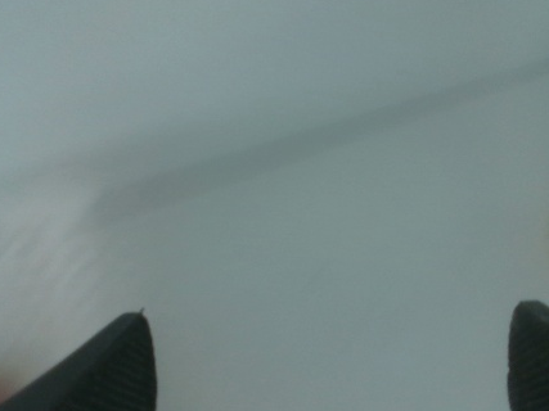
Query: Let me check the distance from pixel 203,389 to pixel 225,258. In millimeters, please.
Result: Roughly 102 millimeters.
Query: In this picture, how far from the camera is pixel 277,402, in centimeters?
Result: Roughly 39.5 centimeters.
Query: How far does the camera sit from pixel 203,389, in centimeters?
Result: Roughly 41.0 centimeters.
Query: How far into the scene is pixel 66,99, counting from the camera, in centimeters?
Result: Roughly 40.9 centimeters.
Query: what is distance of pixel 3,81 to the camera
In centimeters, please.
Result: Roughly 38.5 centimeters.
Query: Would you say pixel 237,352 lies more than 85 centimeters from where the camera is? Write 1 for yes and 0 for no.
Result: 0
